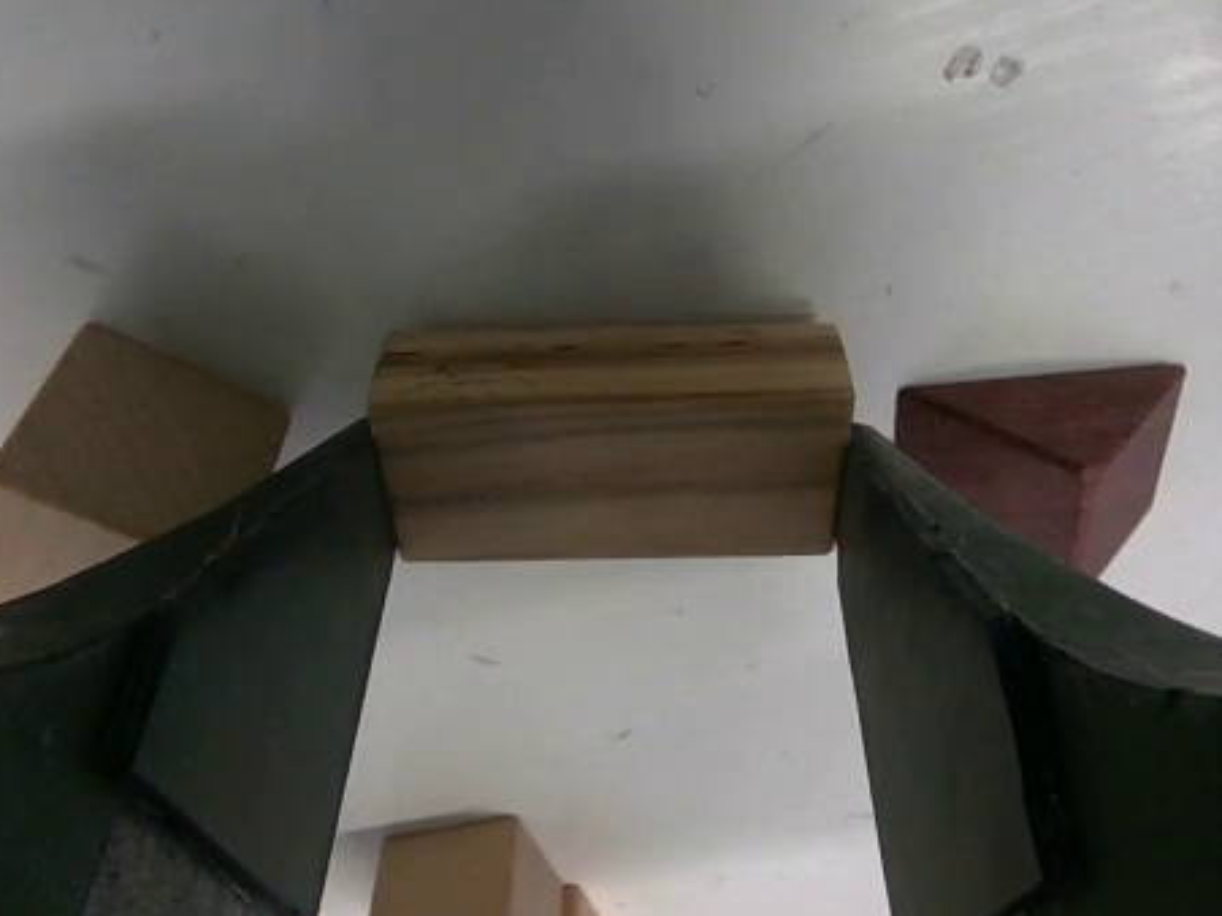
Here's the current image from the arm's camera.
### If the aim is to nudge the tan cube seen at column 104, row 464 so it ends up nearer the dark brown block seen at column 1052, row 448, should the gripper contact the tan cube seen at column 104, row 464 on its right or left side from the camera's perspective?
Left.

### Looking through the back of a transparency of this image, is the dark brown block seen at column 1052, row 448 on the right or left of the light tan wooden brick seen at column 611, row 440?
Left.

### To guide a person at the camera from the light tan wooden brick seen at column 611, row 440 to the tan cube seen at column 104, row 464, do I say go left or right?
Left.

